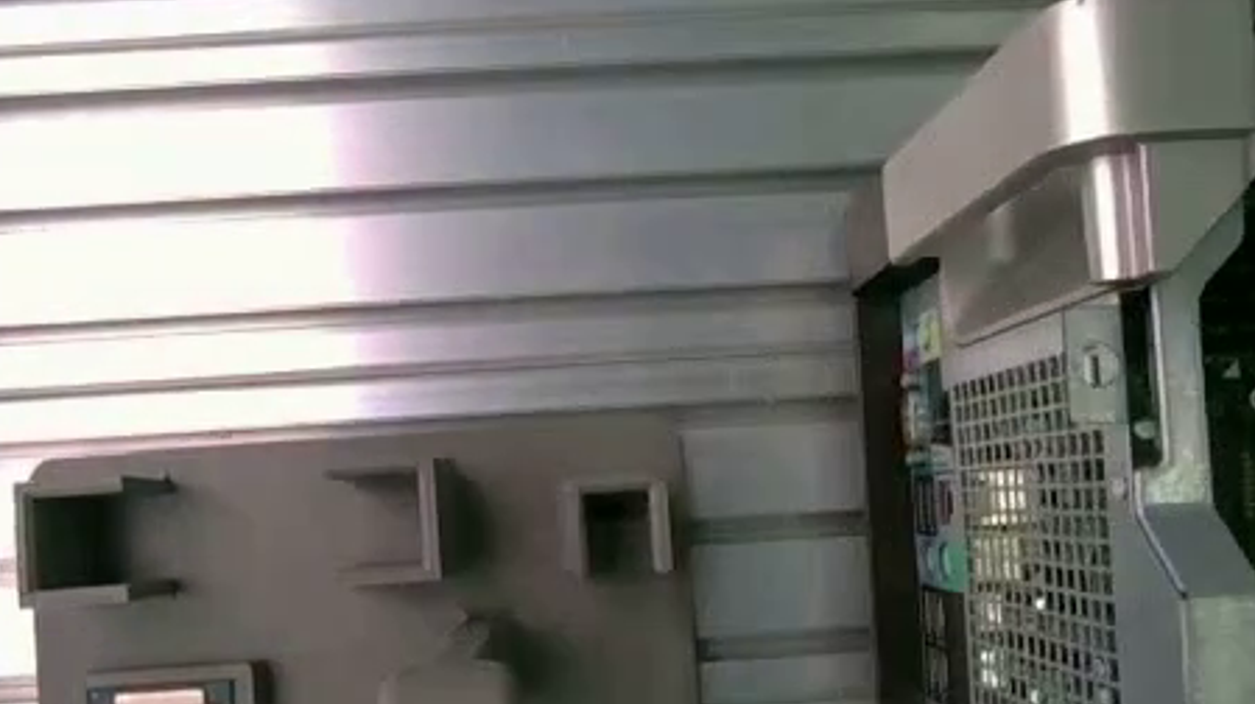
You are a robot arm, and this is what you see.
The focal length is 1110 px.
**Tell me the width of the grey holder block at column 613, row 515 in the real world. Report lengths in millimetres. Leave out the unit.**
32

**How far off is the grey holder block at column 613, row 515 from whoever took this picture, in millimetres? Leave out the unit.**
357

